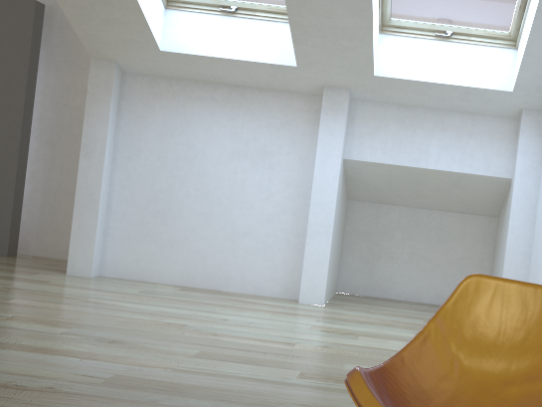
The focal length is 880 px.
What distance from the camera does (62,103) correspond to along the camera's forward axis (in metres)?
8.36

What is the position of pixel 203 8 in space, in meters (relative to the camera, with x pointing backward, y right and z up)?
(-6.85, -0.50, 1.47)

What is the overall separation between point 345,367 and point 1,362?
1.65 m

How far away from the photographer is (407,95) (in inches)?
268

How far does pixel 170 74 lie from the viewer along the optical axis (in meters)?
7.25

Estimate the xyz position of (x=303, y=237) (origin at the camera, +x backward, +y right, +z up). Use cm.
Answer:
(-713, 27, -27)

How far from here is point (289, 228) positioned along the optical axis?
715 centimetres

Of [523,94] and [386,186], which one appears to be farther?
[386,186]

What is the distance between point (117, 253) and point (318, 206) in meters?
1.70

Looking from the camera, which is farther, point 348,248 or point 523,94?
point 348,248

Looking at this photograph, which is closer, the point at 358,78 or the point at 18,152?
the point at 358,78

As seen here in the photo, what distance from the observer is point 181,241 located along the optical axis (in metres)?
7.30

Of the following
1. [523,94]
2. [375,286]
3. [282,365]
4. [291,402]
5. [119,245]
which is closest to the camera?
[291,402]

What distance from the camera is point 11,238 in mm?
8153

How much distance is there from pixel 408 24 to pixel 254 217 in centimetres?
196

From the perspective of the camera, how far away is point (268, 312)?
247 inches

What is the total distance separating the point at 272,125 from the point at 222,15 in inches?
37.3

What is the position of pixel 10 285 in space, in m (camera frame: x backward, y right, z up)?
(-6.42, -1.77, -0.56)

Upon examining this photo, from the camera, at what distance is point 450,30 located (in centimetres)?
651

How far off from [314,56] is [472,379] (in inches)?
174

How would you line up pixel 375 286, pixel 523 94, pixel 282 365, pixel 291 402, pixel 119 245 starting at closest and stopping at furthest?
pixel 291 402, pixel 282 365, pixel 523 94, pixel 119 245, pixel 375 286

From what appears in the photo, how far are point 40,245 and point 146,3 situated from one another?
288cm

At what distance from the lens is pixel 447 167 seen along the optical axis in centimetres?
693
